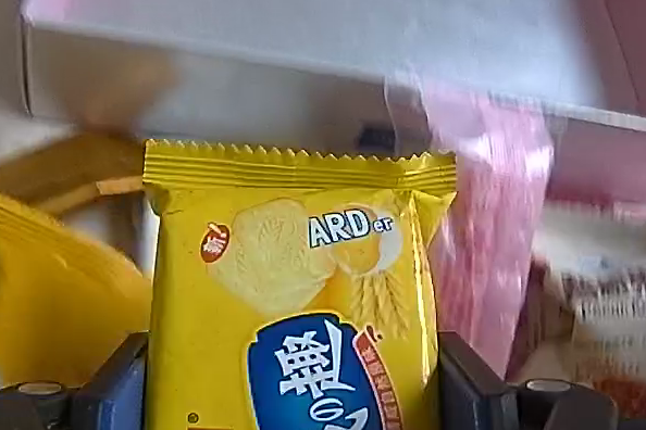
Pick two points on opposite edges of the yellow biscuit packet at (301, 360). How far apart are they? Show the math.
Physical size ≈ 4.6 cm
Edges: (149, 356), (434, 365)
Size in pixels = √((434 - 149)² + (365 - 356)²) = 285 px
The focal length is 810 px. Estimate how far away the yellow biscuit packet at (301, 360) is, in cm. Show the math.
Distance = focal length × physical size / size in pixels = 810 × 4.6 / 285 = 13.1 cm
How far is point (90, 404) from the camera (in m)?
0.104
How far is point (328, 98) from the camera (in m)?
0.239
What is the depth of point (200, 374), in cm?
12.4
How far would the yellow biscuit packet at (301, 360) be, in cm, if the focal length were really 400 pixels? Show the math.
Distance = focal length × physical size / size in pixels = 400 × 4.6 / 285 = 6.5 cm
